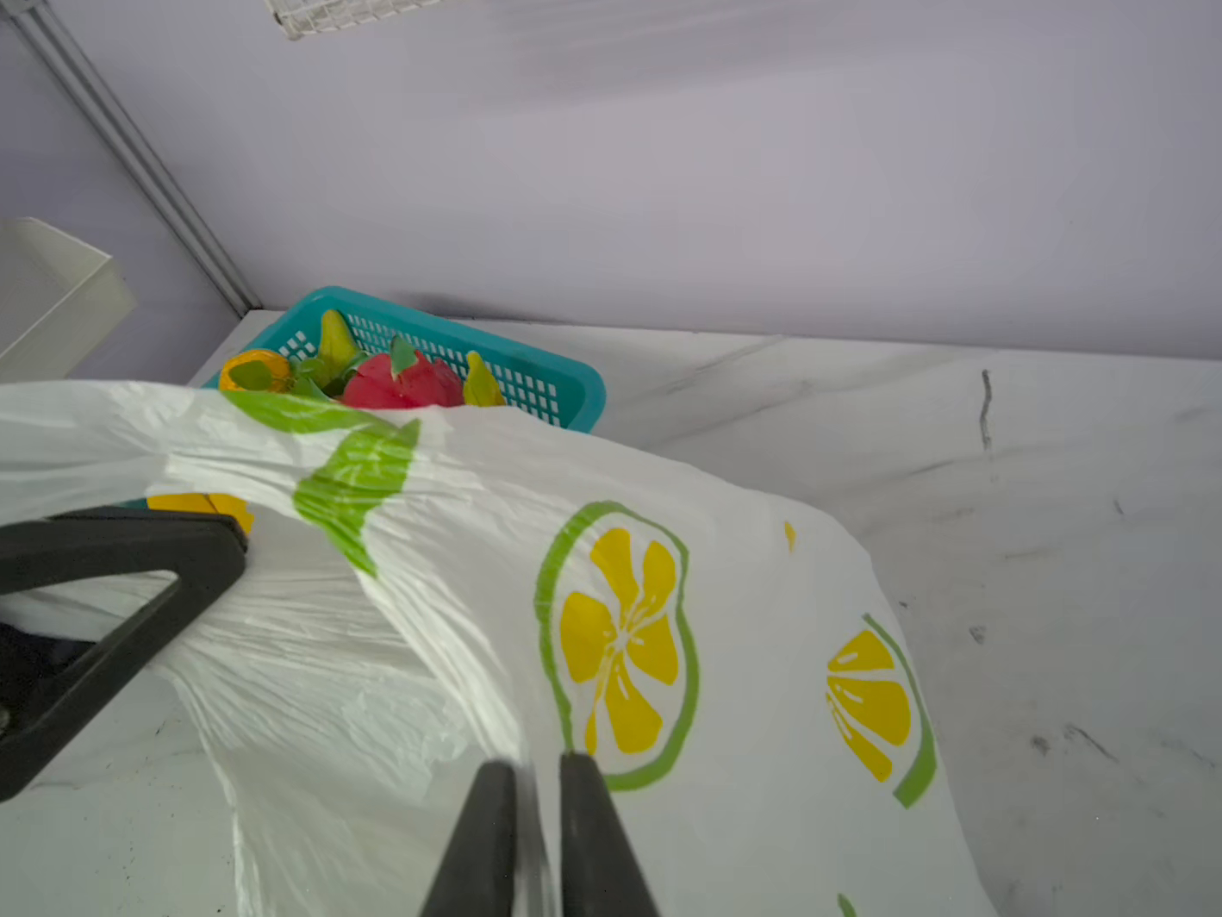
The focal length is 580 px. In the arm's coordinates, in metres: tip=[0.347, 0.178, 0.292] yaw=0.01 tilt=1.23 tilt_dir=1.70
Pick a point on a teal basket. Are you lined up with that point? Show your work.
Teal basket: at (549, 383)
Going straight down, the gripper lands at: (523, 785)
Error right in the picture ≈ -0.033 m (measured parallel to the ground, though from here the point appears right of the landing spot)
Error up in the picture ≈ 0.286 m
Picture right, in the arm's axes = (cos(yaw), sin(yaw)) = (cos(0.01), sin(0.01)) = (1.000, 0.010)
Picture up, in the arm's axes = (-sin(yaw), cos(yaw)) = (-0.010, 1.000)
Move = error right × picture right + error up × picture up = -0.033 × (1.000, 0.010) + 0.286 × (-0.010, 1.000) = (-0.036, 0.286) m
New position = tip + move = (0.347, 0.178) + (-0.036, 0.286) = (0.311, 0.464) m
Distance to move = √((-0.036)² + 0.286²) = 0.288 m
Lined up (within 0.02 m)? 0.288 ≥ 0.02, so no
